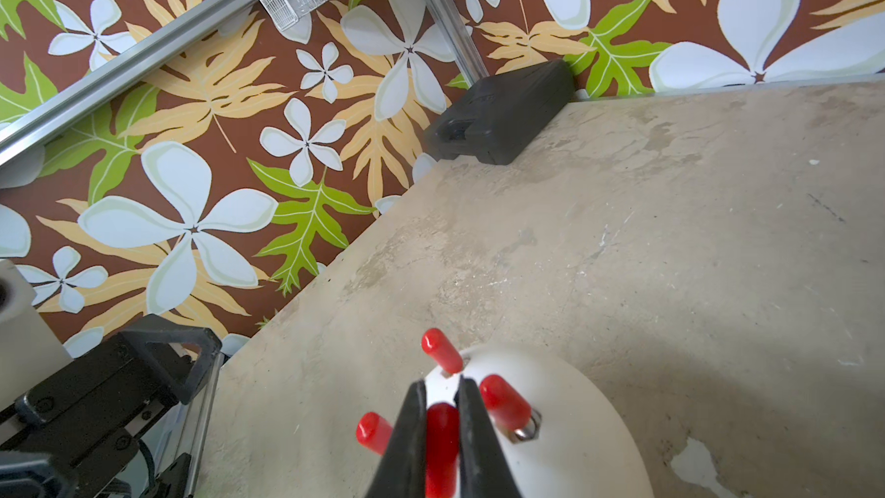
- How far off are the gripper fingertips from the red sleeve at column 441, row 449? Answer in inches. Answer in a sentence.
- Measured from the fingertips, the red sleeve at column 441, row 449 is 0.6 inches away.
- Which way is the white dome at column 557, row 428 from the fingertips, left or right, and how far? Answer in inches. Answer in a sentence.
- Seen from the wrist camera, the white dome at column 557, row 428 is offset from the fingertips by 1.7 inches to the right.
- Find the depth of the white dome at column 557, row 428. Answer in inches. Answer in a sentence.
- Along the camera's viewing axis, the white dome at column 557, row 428 is 4.8 inches out.
- Which vertical way does the arm shift, in its camera's picture, to aim straight at the white dome at column 557, row 428? Answer in a sentence.
- To point right at the white dome at column 557, row 428, the image-frame shift for the gripper is down.
